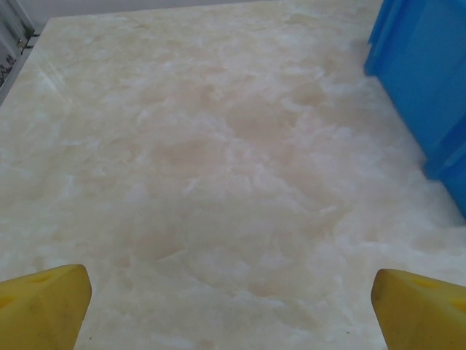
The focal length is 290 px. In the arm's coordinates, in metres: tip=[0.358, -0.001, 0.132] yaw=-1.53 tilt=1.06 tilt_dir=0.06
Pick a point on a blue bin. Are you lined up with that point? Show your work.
Blue bin: at (416, 58)
Spot straight below the gripper: (235, 329)
Error right in the image ≈ 0.160 m
Error up in the image ≈ 0.200 m
Image right, in the arm's axes = (cos(yaw), sin(yaw)) = (cos(-1.53), sin(-1.53)) = (0.041, -0.999)
Image up, in the arm's axes = (-sin(yaw), cos(yaw)) = (0.999, 0.041)
Move = error right × image right + error up × image up = 0.160 × (0.041, -0.999) + 0.200 × (0.999, 0.041) = (0.206, -0.152) m
Target = tip + move = (0.358, -0.001) + (0.206, -0.152) = (0.564, -0.153) m
Length of the move = √(0.206² + (-0.152)²) = 0.256 m
Lined up (within 0.02 m)? 0.256 ≥ 0.02, so no
